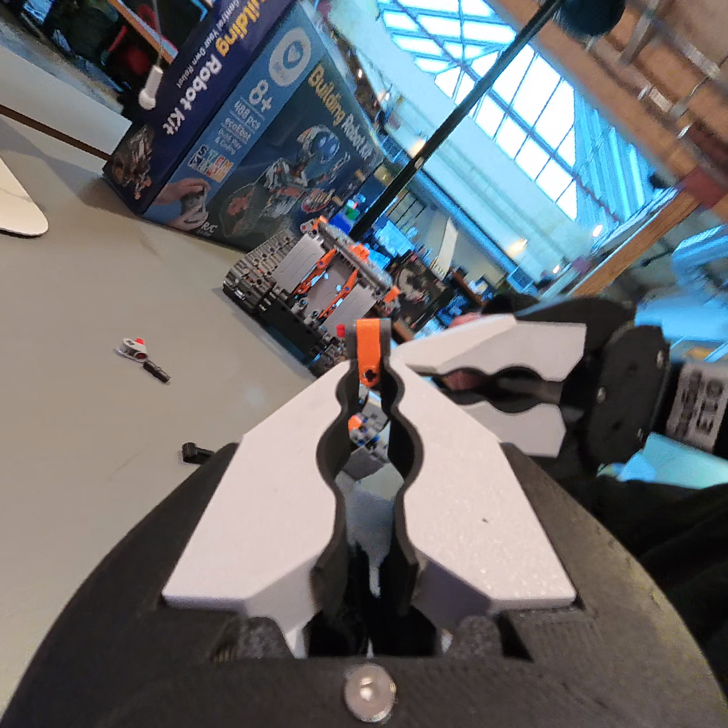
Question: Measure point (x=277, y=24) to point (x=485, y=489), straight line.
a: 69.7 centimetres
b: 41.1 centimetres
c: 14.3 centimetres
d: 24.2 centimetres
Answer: b

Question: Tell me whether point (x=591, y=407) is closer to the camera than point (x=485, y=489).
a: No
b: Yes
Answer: a

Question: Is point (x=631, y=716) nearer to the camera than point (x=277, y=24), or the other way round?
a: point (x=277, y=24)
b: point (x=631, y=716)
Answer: b

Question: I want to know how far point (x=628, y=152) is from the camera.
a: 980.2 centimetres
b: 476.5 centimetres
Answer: b

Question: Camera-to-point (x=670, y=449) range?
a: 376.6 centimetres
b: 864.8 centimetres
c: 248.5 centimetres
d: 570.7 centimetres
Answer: a

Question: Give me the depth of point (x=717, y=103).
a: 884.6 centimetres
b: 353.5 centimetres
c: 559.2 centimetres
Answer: b

